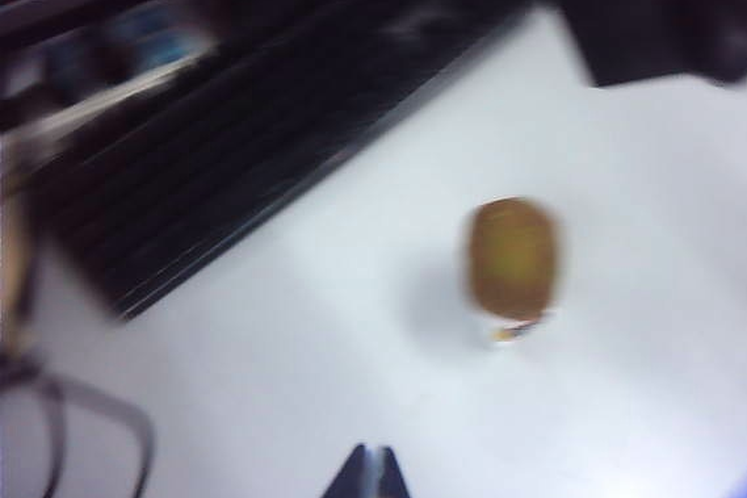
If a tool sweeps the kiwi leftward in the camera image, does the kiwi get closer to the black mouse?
no
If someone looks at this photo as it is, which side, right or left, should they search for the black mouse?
right
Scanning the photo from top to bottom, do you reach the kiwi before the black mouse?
no
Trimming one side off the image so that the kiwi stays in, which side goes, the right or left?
left
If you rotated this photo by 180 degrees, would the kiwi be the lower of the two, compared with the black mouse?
no
